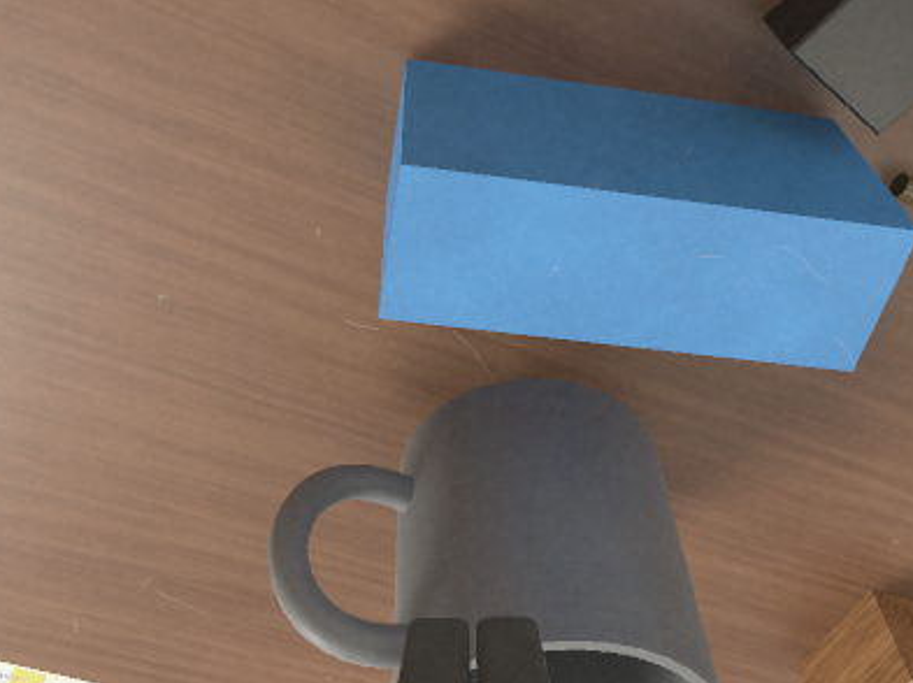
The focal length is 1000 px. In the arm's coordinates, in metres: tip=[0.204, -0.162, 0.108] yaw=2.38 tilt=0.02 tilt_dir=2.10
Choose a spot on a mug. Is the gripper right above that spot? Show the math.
Mug: at (551, 551)
Going straight down, the gripper lands at: (457, 287)
Offset right in the image: about 0.021 m
Offset up in the image: about -0.070 m
Image right, in the arm's axes = (cos(yaw), sin(yaw)) = (cos(2.38), sin(2.38)) = (-0.724, 0.690)
Image up, in the arm's axes = (-sin(yaw), cos(yaw)) = (-0.690, -0.724)
Move = offset right * image right + offset up * image up = 0.021 * (-0.724, 0.690) + (-0.070) * (-0.690, -0.724) = (0.033, 0.065) m
Target = tip + move = (0.204, -0.162) + (0.033, 0.065) = (0.237, -0.097) m
Length of the move = sqrt(0.033^2 + 0.065^2) = 0.073 m
Lined up (within 0.02 m)? 0.073 >= 0.02, so no
